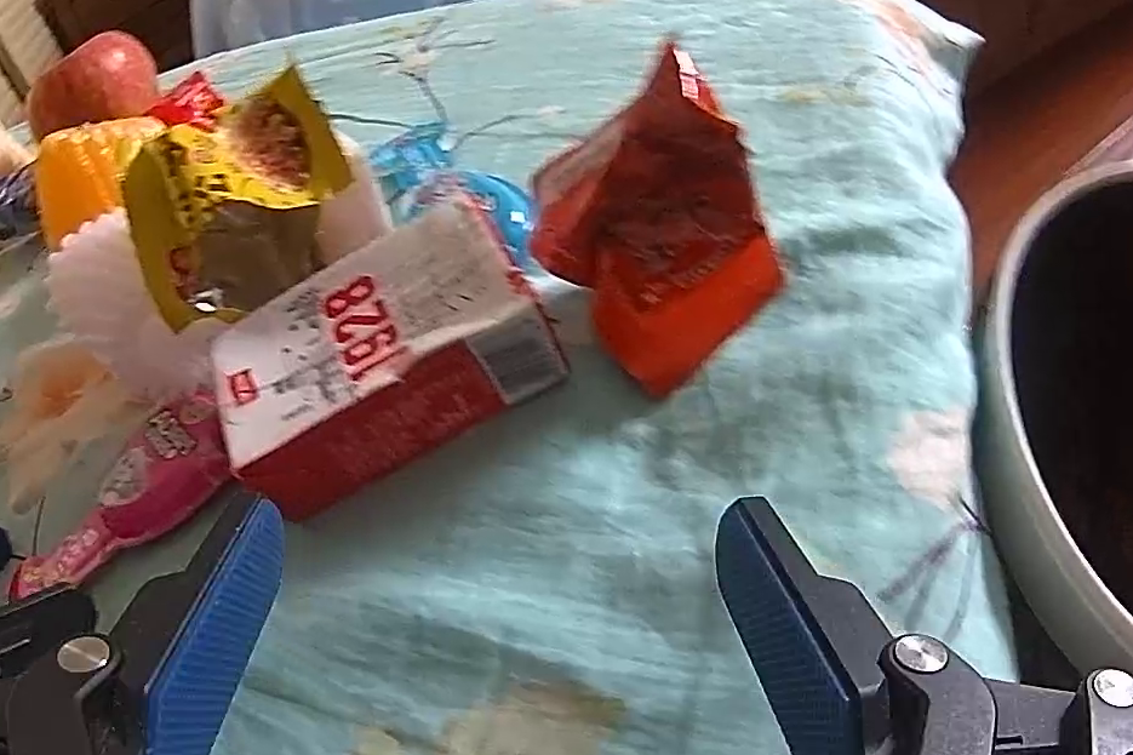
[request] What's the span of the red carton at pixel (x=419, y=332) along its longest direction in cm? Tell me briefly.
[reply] It's about 8.1 centimetres long.
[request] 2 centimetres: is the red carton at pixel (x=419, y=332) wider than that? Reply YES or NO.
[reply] YES.
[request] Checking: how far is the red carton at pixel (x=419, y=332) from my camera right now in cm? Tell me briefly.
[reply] 17.7 centimetres from the camera.
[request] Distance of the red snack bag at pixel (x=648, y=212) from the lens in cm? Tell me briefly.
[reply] About 18.7 centimetres from the camera.
